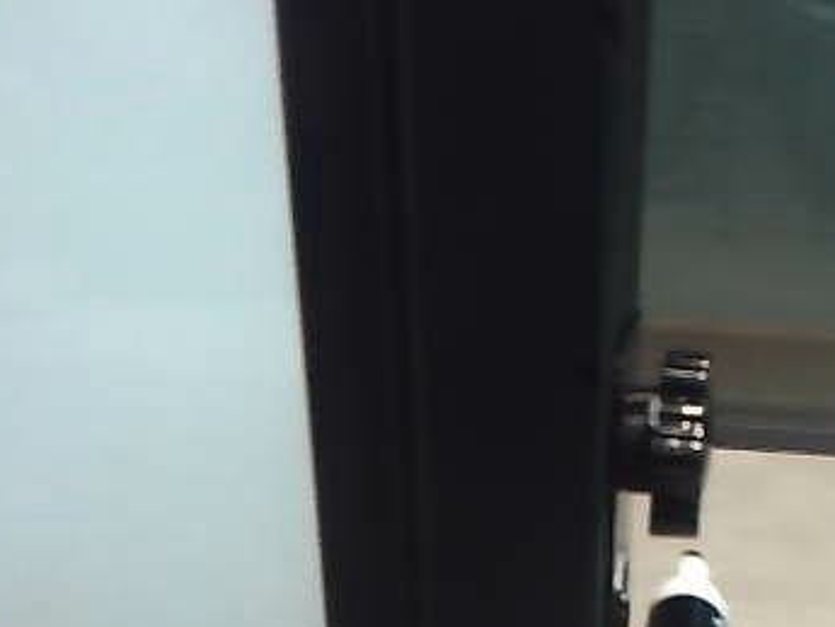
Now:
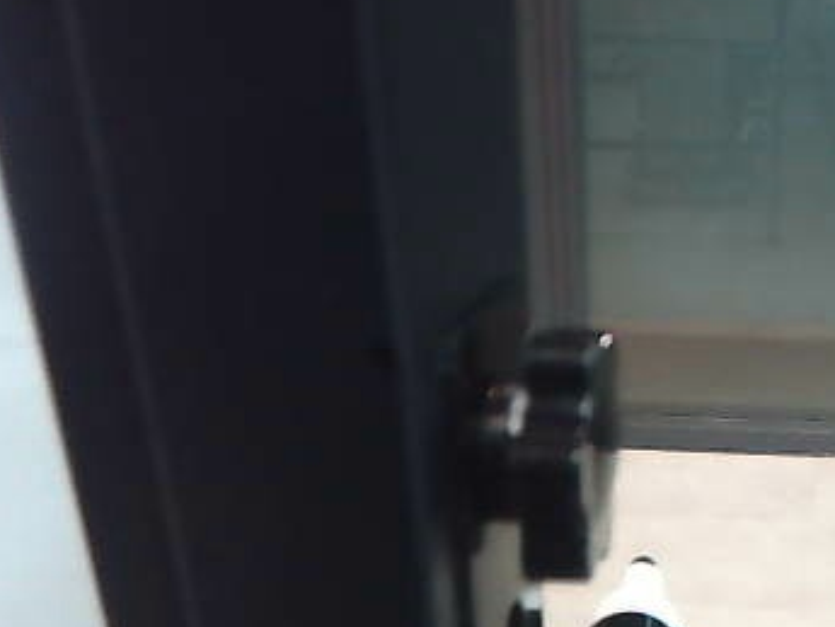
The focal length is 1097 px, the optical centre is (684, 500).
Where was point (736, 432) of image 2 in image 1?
hidden
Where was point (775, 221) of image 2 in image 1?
[731, 224]
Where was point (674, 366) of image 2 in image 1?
hidden
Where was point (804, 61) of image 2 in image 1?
[762, 68]
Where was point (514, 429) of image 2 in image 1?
[653, 425]
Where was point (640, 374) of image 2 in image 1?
hidden
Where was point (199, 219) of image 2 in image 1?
[472, 275]
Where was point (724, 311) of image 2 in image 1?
[680, 310]
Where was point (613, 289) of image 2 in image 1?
hidden
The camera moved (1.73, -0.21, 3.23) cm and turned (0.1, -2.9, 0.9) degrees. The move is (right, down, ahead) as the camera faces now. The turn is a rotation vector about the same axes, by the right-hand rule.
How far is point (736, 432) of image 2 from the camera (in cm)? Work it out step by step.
Same point in image 1: hidden, so can't triangulate
Depth: about 220.0 cm
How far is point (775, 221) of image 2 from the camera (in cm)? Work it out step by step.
Same point in image 1: (731, 224)
Lens distortion: small
Without the rotation = (731, 224) rotated by (-0.1, 2.9, -0.9) degrees = (782, 224)
Parallax in x = 782 - 775 = 7 px, too small to triangulate
Depth: about 204.6 cm
